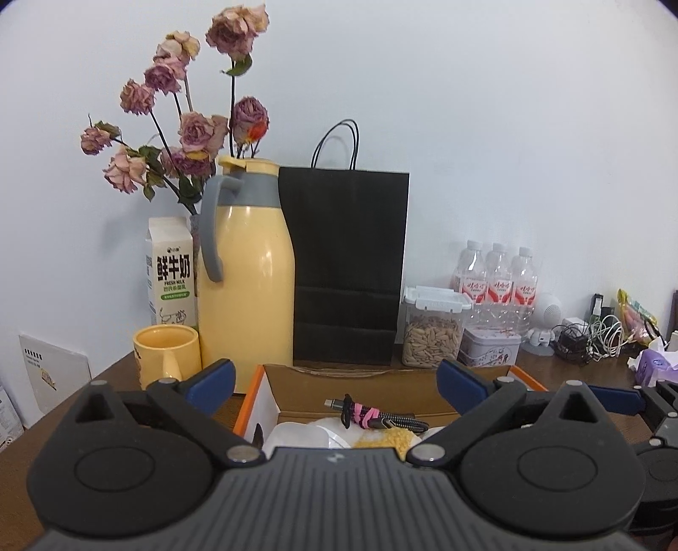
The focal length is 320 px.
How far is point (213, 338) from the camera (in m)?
0.39
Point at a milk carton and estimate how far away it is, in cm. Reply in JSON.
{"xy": [168, 237], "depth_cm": 45.3}
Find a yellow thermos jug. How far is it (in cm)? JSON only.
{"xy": [245, 265], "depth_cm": 37.4}
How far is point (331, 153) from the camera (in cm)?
58.4
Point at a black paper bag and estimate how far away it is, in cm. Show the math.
Location: (344, 218)
Edges: (333, 361), (344, 170)
Apparent span = sqrt((344 - 333)**2 + (361 - 170)**2) = 191 px
Actual span ~ 32.3 cm
Distance = focal length * actual span / apparent span = 320 * 32.3 / 191 = 54.1 cm
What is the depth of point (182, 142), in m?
0.38
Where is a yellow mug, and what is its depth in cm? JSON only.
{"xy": [165, 351], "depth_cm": 34.0}
